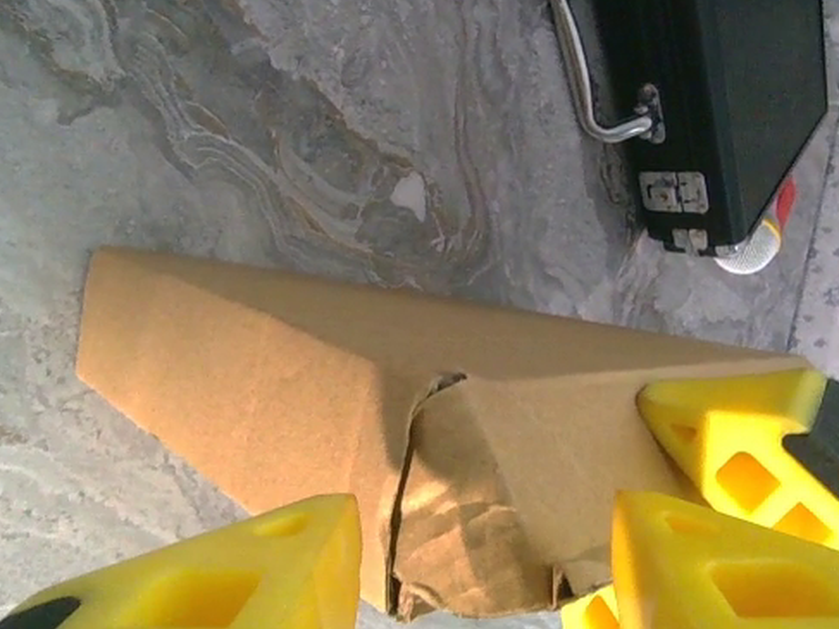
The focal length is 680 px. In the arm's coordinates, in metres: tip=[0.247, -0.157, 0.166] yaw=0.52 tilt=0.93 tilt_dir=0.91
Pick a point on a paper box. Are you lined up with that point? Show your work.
Paper box: at (483, 429)
Spot straight below the gripper: (405, 497)
Offset right in the image: about 0.010 m
Offset up in the image: about 0.009 m
Image right, in the arm's axes = (cos(yaw), sin(yaw)) = (cos(0.52), sin(0.52)) = (0.868, 0.497)
Image up, in the arm's axes = (-sin(yaw), cos(yaw)) = (-0.497, 0.868)
Move = offset right * image right + offset up * image up = 0.010 * (0.868, 0.497) + 0.009 * (-0.497, 0.868) = (0.004, 0.013) m
Target = tip + move = (0.247, -0.157) + (0.004, 0.013) = (0.251, -0.144) m
Distance to move = sqrt(0.004^2 + 0.013^2) = 0.014 m
Lined up (within 0.02 m)? 0.014 < 0.02, so yes
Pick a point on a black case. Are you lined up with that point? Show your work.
Black case: at (703, 28)
Spot straight below the gripper: (405, 497)
Offset right in the image: about 0.283 m
Offset up in the image: about 0.125 m
Image right, in the arm's axes = (cos(yaw), sin(yaw)) = (cos(0.52), sin(0.52)) = (0.868, 0.497)
Image up, in the arm's axes = (-sin(yaw), cos(yaw)) = (-0.497, 0.868)
Move = offset right * image right + offset up * image up = 0.283 * (0.868, 0.497) + 0.125 * (-0.497, 0.868) = (0.184, 0.249) m
Target = tip + move = (0.247, -0.157) + (0.184, 0.249) = (0.431, 0.092) m
Distance to move = sqrt(0.184^2 + 0.249^2) = 0.310 m
Lined up (within 0.02 m)? 0.310 >= 0.02, so no
